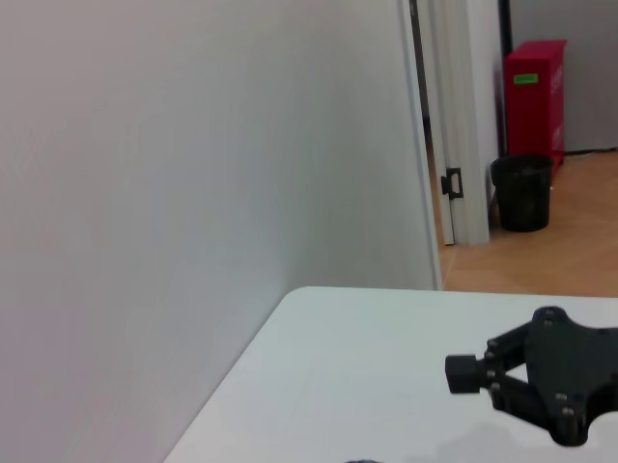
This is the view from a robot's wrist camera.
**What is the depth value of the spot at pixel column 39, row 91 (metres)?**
Its depth is about 0.40 m.

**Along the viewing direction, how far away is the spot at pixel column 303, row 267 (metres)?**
0.77 m.

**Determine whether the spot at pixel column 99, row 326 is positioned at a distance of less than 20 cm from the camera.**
Nope

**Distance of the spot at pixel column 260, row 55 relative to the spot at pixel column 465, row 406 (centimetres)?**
My estimate is 43 cm.

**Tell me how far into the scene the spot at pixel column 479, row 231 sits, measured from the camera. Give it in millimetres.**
Looks like 2260 mm.

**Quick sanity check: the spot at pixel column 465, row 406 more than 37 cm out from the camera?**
Yep

